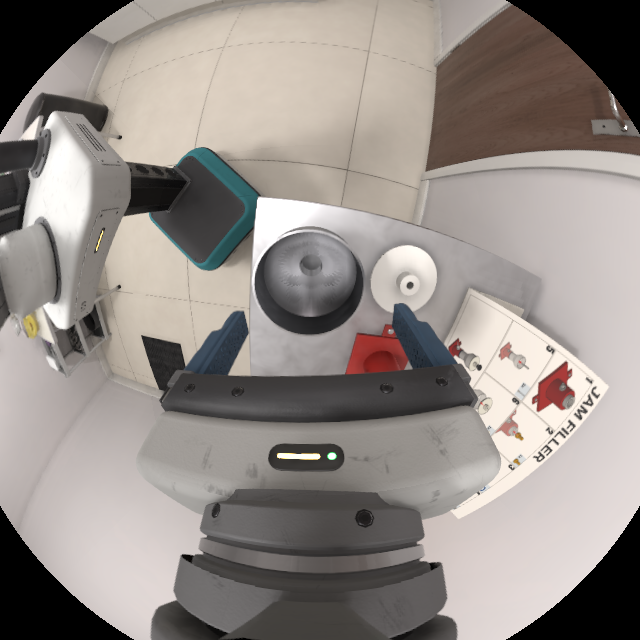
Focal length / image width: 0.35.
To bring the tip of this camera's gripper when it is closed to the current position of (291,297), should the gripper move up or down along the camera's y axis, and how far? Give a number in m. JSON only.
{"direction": "up", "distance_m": 0.024}

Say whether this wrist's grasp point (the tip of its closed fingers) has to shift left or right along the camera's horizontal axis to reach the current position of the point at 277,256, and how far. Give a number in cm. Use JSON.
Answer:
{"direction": "left", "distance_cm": 4.4}

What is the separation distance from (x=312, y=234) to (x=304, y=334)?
100 millimetres

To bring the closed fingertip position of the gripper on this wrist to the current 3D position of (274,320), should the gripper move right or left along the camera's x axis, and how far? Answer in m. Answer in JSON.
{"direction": "left", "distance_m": 0.043}

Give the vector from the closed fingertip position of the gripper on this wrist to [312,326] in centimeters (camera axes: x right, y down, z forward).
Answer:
(-0.7, 0.8, 6.4)

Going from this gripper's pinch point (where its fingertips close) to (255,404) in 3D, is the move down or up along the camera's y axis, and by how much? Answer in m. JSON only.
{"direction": "down", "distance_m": 0.028}

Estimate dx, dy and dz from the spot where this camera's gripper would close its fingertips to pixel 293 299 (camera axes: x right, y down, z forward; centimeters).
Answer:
(-2.9, -2.2, 8.7)

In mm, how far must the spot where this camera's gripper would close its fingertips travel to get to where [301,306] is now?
91

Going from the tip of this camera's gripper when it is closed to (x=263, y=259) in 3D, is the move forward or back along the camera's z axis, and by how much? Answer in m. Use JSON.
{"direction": "forward", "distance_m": 0.036}

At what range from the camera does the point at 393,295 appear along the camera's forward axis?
0.316 m

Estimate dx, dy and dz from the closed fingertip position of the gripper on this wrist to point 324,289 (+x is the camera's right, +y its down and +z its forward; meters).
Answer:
(0.006, -0.034, 0.093)

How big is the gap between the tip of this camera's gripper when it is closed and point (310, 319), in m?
0.078

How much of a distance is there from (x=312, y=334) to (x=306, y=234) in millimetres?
100

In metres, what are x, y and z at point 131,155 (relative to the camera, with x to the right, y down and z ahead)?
(-1.177, -1.027, 0.753)

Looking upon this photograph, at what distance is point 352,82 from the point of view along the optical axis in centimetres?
66.6

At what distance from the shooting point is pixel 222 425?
0.057 metres

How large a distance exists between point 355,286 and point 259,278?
97 millimetres

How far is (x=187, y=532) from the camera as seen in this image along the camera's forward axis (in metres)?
0.716

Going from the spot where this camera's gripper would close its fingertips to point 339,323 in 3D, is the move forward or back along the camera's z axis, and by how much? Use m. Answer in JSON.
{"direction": "forward", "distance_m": 0.050}

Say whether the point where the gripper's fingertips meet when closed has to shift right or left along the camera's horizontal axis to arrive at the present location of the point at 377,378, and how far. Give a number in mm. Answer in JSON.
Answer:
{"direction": "right", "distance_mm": 21}
